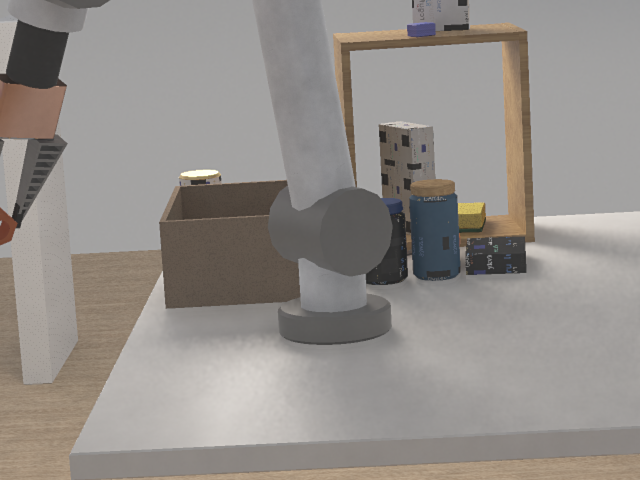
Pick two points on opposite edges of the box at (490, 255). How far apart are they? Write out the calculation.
Actual size ≈ 8.4 cm
Edge pixels: (465, 256), (525, 254)
Apparent size = √((525 − 465)² + (256 − 254)²) = 60 px
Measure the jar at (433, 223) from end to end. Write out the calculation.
Actual size ≈ 14.1 cm
Edge pixels: (432, 179), (436, 280)
Apparent size = √((436 − 432)² + (280 − 179)²) = 101 px
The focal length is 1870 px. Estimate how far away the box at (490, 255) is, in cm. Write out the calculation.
Depth = focal length × actual size / apparent size = 1870 × 8.4 / 60 = 261.8 cm
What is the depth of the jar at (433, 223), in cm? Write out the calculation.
Depth = focal length × actual size / apparent size = 1870 × 14.1 / 101 = 261.1 cm
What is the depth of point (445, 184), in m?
2.60
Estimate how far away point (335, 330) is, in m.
2.29
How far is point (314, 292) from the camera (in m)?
2.32
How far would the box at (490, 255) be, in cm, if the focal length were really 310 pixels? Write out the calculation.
Depth = focal length × actual size / apparent size = 310 × 8.4 / 60 = 43.4 cm
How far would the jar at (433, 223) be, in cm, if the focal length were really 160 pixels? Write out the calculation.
Depth = focal length × actual size / apparent size = 160 × 14.1 / 101 = 22.3 cm
